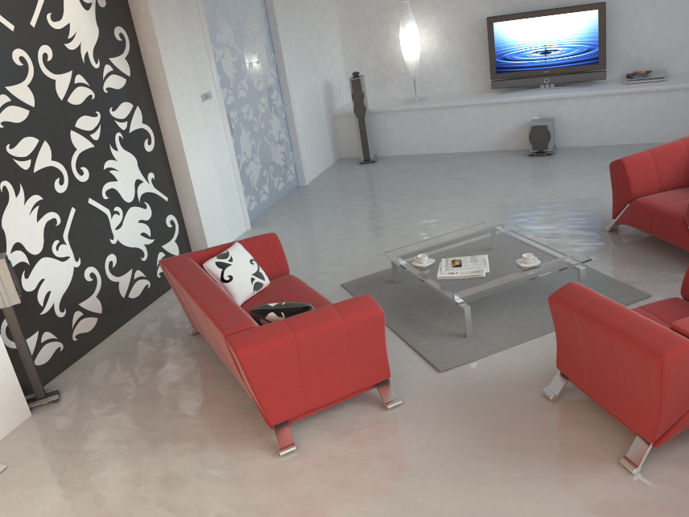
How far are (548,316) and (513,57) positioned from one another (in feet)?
16.0

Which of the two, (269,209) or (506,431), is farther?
(269,209)

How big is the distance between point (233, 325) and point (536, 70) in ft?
20.8

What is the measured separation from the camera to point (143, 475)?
405cm

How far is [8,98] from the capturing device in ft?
16.0

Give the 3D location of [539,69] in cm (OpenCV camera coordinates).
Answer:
(239, -231, 889)

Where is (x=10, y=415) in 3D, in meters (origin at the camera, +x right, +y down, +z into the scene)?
(-2.24, 1.06, 4.69)

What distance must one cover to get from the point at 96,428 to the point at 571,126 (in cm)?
654

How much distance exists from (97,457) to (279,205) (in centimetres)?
458

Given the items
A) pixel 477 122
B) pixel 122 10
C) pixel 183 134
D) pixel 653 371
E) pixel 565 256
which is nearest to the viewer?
pixel 653 371

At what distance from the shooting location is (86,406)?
4.85m

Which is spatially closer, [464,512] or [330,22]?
[464,512]

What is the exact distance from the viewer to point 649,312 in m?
4.13

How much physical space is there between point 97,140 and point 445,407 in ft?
11.4

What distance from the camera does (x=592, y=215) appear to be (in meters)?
6.65

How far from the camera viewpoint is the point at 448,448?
153 inches

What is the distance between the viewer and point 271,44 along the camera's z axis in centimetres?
838

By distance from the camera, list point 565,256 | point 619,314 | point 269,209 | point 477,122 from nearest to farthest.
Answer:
1. point 619,314
2. point 565,256
3. point 269,209
4. point 477,122

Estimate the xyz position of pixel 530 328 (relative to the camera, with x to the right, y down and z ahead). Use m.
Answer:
(1.27, 0.48, 4.93)

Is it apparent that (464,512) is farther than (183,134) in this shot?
No

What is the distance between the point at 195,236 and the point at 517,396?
3.66 m

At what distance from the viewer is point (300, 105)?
888 centimetres

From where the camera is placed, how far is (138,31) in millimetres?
6073
